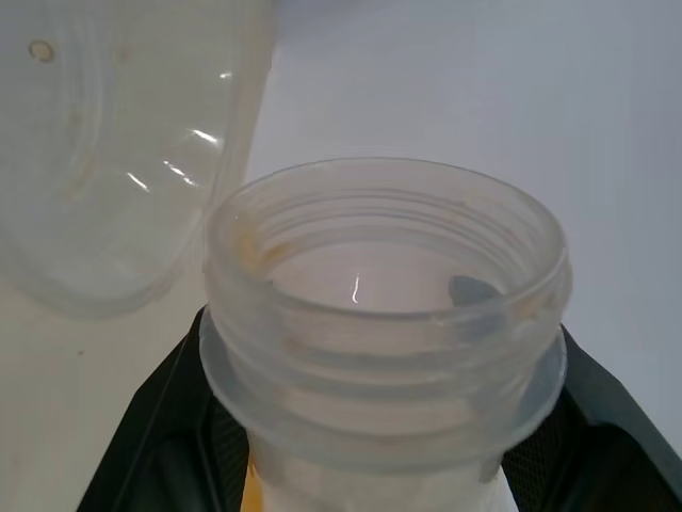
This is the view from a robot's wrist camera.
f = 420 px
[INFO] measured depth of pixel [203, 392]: 6.5 cm.
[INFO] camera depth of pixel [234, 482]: 7.3 cm.
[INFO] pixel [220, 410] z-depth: 6.5 cm.
